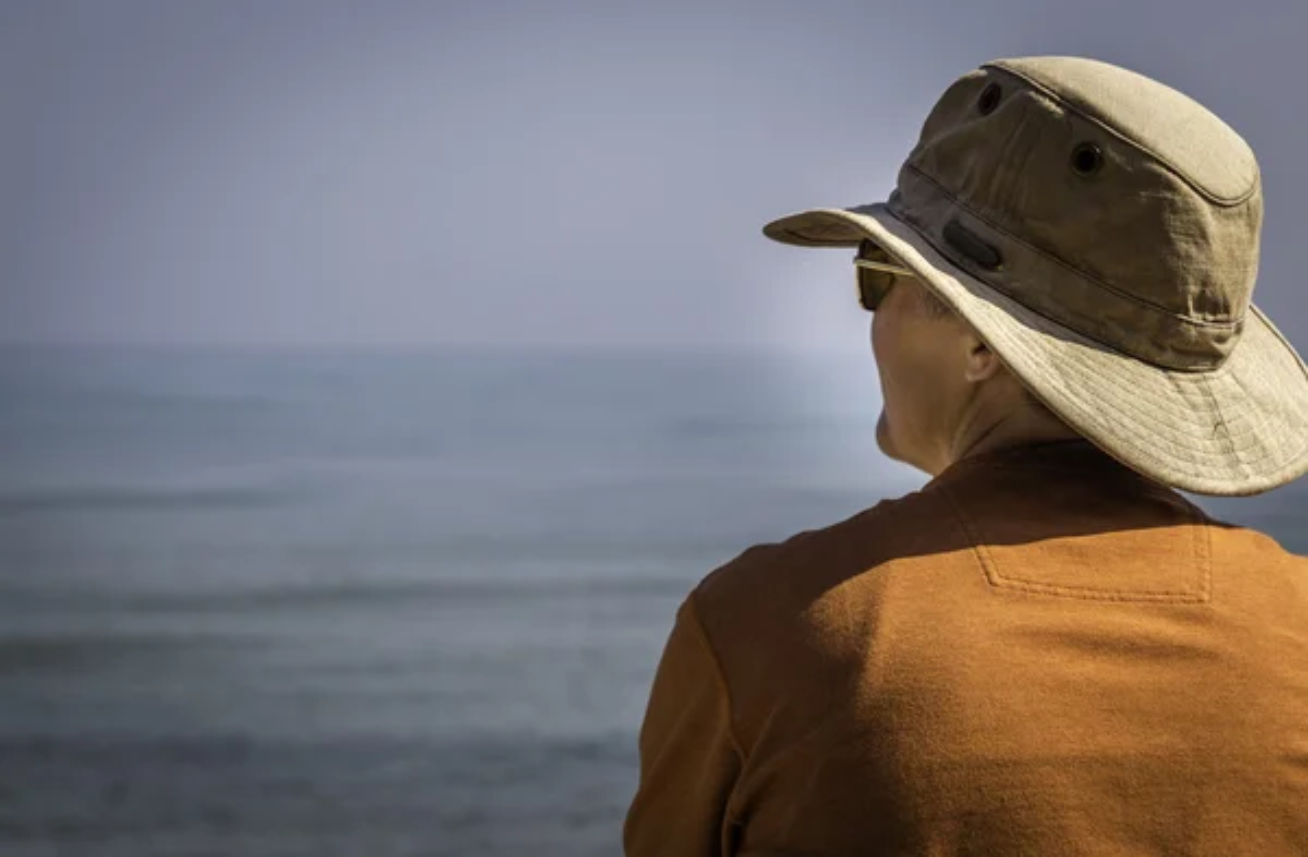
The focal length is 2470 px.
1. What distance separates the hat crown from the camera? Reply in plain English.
The depth at the hat crown is 4.2 feet.
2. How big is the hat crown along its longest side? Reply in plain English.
Measured end to end, the hat crown is approximately 0.6 feet.
